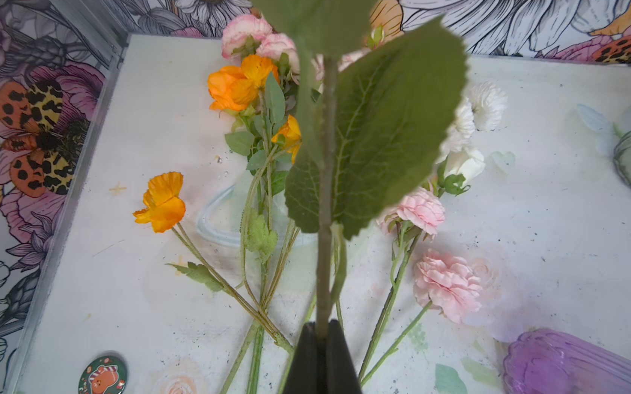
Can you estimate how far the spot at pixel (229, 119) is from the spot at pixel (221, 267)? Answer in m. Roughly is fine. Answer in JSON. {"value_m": 0.20}
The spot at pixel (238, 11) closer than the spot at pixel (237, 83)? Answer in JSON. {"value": false}
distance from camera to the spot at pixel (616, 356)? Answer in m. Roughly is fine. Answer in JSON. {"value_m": 0.29}
